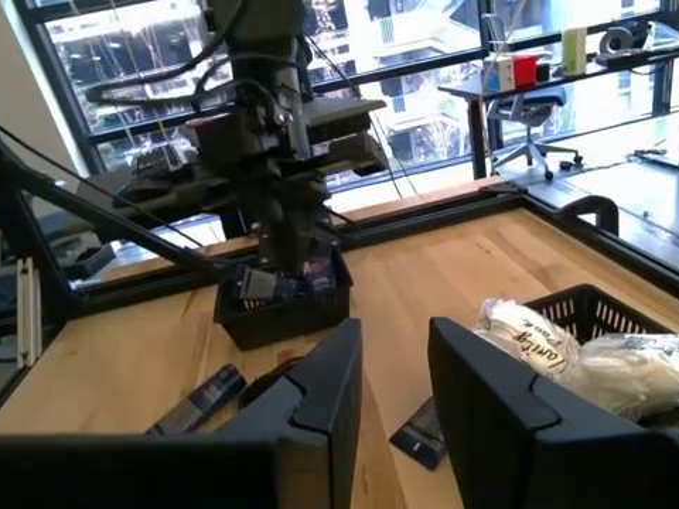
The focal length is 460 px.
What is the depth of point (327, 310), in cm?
50.9
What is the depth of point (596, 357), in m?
0.299
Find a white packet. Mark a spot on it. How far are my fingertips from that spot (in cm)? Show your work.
Where the fingertips would meet: at (402, 332), depth: about 10.9 cm
White packet: at (514, 327), depth: about 34.1 cm
Ahead = object depth - fingertip depth = 34.1 - 10.9 = 23.2 cm
Right of the fingertips: about 10.5 cm
Down from the fingertips: about 3.6 cm
Straight-line distance = sqrt(ahead^2 + right^2 + down^2) = sqrt(23.2^2 + 10.5^2 + 3.6^2) = 25.7 cm
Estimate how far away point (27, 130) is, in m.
2.975
